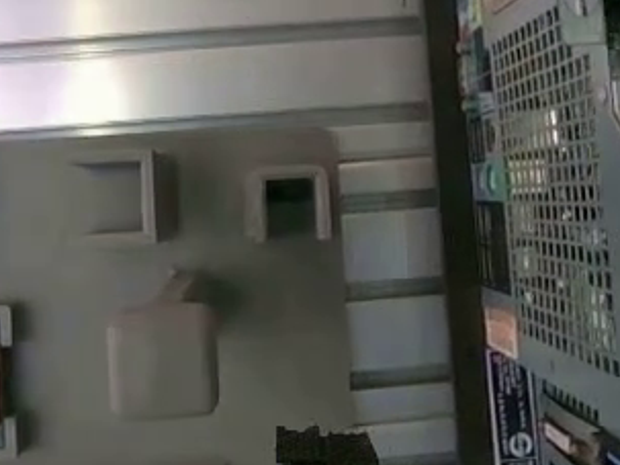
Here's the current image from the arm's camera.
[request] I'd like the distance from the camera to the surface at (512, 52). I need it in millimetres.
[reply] 294 mm
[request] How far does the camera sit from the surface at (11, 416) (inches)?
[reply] 13.6 in
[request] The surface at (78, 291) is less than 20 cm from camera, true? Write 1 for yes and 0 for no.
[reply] 0
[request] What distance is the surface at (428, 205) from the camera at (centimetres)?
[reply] 37.4 cm
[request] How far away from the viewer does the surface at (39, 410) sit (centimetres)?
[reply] 35.7 cm
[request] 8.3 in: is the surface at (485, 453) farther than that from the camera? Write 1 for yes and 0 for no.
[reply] 1
